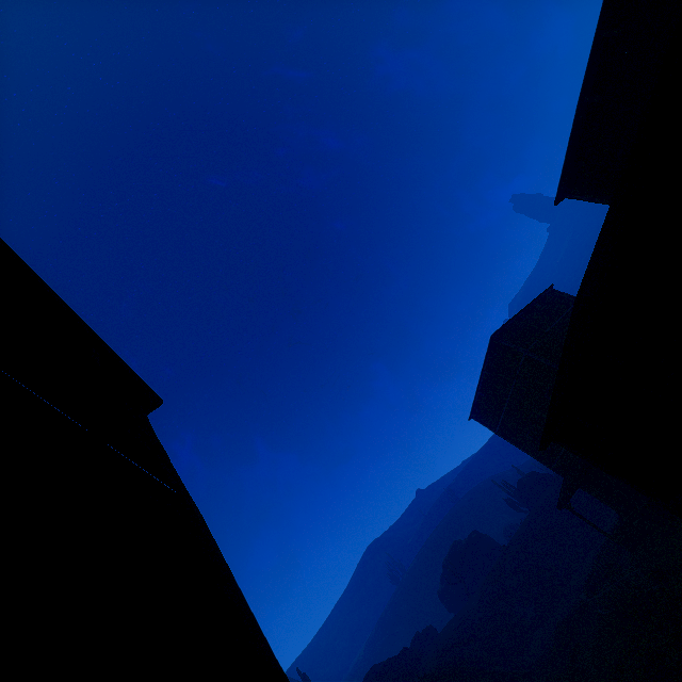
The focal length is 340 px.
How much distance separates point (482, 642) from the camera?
30.8 m

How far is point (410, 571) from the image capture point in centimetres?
6950

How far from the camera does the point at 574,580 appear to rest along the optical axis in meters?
29.1

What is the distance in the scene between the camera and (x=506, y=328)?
21922mm

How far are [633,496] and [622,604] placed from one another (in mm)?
6425

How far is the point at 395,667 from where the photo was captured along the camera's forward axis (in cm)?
3428

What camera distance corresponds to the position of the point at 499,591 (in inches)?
1339

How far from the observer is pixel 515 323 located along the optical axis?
2248 centimetres

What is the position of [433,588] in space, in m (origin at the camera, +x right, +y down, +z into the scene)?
(16.84, 45.27, 62.31)

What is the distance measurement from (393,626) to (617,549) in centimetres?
6081

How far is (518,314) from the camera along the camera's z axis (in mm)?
22875

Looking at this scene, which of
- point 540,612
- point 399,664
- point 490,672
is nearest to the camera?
point 490,672

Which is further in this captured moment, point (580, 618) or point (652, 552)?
point (580, 618)

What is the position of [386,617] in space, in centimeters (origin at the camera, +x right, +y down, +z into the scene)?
(922, 5631, 6944)

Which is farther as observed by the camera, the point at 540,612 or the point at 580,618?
the point at 540,612

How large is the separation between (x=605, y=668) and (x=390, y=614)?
6836 cm

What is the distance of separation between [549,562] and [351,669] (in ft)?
227

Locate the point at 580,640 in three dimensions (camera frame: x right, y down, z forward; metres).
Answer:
(13.02, 16.33, 18.56)

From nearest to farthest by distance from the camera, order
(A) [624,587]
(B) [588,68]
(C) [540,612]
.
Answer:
(B) [588,68] < (A) [624,587] < (C) [540,612]

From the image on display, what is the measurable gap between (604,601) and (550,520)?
72.4 ft

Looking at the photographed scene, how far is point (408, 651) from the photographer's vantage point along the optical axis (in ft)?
120

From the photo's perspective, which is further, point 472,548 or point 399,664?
point 472,548

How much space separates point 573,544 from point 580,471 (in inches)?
800
